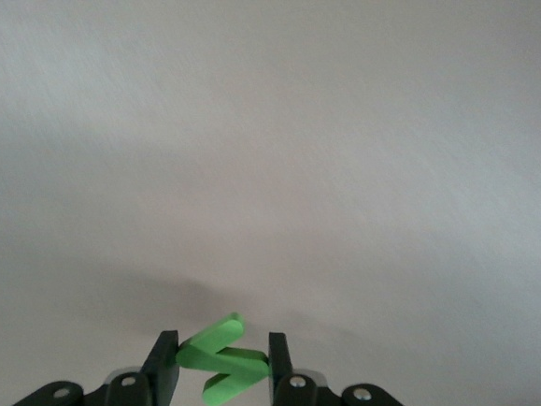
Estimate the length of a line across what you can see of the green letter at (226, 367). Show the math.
Real span ≈ 3.1 cm
Opposite edges: (202, 330), (242, 391)
Apparent span = √((242 - 202)² + (391 - 330)²) = 73 px
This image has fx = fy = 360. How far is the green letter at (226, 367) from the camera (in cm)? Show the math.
Distance from the camera = focal length · real span / apparent span = 360 · 3.1 / 73 = 15.3 cm
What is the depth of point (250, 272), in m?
0.20
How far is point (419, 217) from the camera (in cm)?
19.5
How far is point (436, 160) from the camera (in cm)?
19.1
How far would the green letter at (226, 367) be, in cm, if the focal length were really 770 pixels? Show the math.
Distance from the camera = focal length · real span / apparent span = 770 · 3.1 / 73 = 32.7 cm
